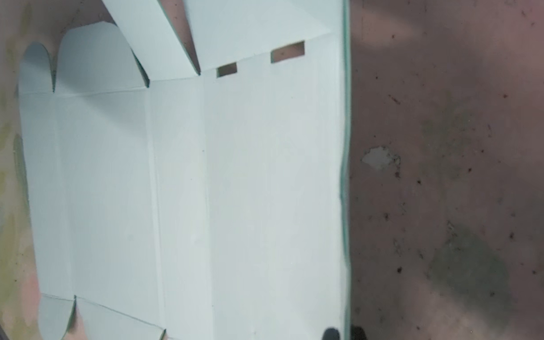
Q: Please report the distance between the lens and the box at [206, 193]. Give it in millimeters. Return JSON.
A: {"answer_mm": 173}
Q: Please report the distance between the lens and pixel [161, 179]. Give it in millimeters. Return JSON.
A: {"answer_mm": 198}
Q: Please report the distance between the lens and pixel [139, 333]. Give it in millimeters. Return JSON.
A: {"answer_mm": 223}
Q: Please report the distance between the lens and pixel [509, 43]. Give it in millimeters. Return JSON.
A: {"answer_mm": 101}
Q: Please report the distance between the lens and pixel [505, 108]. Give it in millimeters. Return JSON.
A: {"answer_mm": 102}
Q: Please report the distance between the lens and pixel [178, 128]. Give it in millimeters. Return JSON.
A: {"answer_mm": 185}
